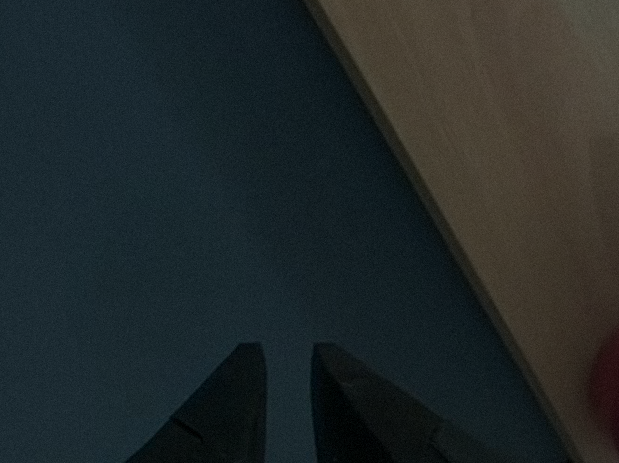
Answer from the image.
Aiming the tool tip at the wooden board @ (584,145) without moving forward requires 0.110m to the right and 0.024m up.
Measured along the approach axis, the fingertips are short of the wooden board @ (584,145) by 0.122m.
